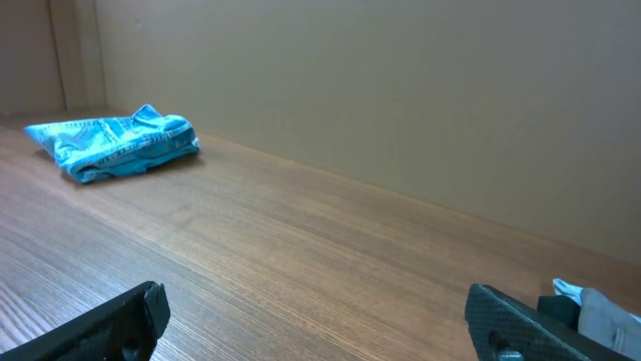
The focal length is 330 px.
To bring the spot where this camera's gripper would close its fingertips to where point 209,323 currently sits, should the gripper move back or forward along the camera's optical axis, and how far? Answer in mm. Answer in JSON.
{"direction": "forward", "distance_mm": 214}

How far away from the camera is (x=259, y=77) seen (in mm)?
691

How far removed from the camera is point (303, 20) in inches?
23.91

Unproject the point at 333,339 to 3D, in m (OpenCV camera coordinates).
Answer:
(0.015, 0.153, 0.311)

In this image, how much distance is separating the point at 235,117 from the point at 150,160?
232mm

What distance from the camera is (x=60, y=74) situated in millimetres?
839

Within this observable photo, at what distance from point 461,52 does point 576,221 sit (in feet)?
1.07

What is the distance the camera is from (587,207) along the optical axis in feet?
1.65

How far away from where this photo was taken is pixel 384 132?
0.61 meters

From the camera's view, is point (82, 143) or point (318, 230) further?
point (82, 143)

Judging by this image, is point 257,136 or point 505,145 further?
point 257,136

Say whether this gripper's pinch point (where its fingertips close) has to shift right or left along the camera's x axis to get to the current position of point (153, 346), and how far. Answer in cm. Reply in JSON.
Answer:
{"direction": "left", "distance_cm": 4.5}

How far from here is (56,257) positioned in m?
0.36

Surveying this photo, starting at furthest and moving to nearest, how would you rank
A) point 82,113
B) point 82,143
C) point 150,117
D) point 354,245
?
point 82,113 → point 150,117 → point 82,143 → point 354,245

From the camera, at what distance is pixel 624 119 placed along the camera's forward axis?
1.476ft

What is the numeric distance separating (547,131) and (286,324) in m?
0.47

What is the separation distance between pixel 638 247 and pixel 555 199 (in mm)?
130

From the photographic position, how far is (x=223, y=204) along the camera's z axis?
0.51m

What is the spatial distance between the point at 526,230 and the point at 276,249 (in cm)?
43.1

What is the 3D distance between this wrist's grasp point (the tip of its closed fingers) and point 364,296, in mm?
294

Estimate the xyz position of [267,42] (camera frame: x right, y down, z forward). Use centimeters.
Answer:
(-10.0, -27.7, 65.5)

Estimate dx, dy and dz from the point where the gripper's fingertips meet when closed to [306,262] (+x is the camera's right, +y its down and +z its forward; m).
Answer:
(-0.013, 0.069, 0.316)

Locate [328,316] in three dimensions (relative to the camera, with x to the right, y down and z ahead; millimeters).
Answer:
(11, 141, 335)

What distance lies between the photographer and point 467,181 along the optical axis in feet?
1.88

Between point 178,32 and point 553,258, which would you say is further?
point 178,32

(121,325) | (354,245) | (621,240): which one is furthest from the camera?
(621,240)

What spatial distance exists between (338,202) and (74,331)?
1.673ft
